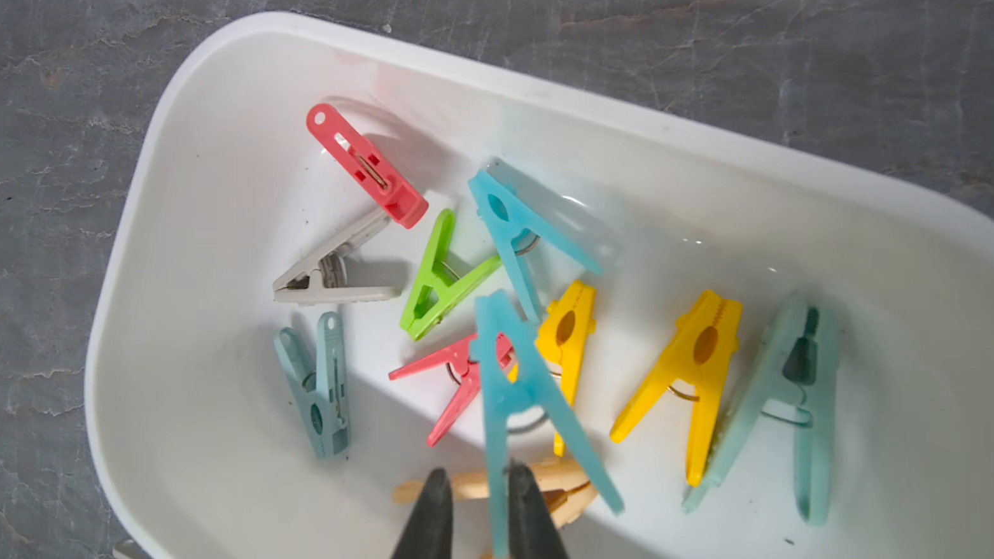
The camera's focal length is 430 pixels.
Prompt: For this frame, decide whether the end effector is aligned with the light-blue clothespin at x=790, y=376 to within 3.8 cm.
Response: No.

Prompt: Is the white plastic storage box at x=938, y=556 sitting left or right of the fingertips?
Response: right

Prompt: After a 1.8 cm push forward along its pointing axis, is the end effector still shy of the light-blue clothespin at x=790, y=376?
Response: Yes.

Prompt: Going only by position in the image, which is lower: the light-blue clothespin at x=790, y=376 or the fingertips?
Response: The fingertips.

